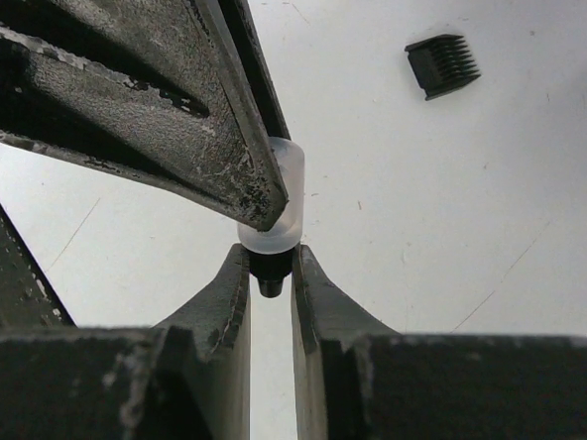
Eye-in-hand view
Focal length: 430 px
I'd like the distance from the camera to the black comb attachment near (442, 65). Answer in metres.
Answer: 0.352 m.
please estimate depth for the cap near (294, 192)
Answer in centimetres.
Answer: 12.5 cm.
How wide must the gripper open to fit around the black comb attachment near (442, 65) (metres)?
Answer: 0.052 m.
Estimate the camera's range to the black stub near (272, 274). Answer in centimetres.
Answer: 13.3 cm.
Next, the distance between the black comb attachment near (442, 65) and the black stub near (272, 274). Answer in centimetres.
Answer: 29.4 cm.
